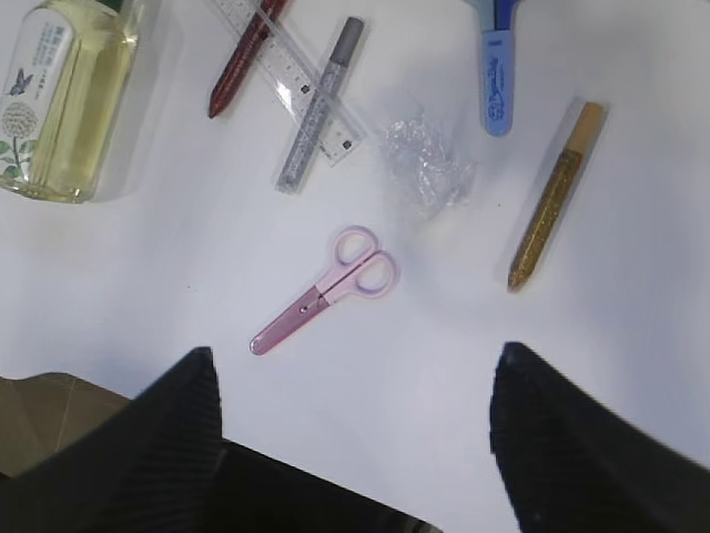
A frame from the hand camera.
[request] Sweeping upward from the bottom border of the picture, would the ruler at (294, 80) be reached before the pink scissors at (344, 282)?
[reply] No.
[request] Measuring in pixels up from the bottom edge of the photo, is the ruler at (294, 80) at a lesser height than the pink scissors at (344, 282)?
[reply] No.
